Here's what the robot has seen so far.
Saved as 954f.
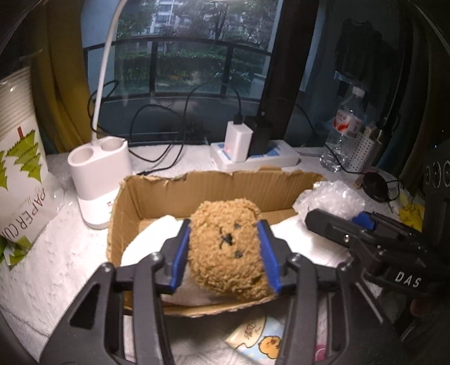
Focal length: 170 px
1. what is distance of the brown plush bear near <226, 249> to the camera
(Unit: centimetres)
9.3 cm
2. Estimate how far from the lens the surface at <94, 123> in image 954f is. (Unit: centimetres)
16.4 cm
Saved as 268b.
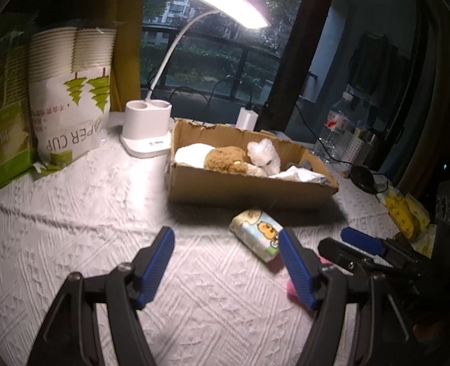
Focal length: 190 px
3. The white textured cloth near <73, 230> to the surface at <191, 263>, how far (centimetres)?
13.9 cm
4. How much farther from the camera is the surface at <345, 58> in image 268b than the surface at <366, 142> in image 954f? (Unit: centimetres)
109.5 cm
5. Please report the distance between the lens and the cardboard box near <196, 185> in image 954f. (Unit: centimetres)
18.4 cm
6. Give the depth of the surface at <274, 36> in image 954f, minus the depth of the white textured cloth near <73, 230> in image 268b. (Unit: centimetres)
16.8 cm
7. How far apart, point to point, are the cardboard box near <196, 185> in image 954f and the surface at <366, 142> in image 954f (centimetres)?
46.5 cm
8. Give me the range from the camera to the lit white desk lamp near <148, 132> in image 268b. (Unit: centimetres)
31.8 cm
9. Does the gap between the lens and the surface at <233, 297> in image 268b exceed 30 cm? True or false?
false
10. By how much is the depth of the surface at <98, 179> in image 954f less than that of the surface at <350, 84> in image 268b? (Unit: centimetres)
113.8 cm
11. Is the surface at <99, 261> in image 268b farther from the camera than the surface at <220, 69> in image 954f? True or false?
false
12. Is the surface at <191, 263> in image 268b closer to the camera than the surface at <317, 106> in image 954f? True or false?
true
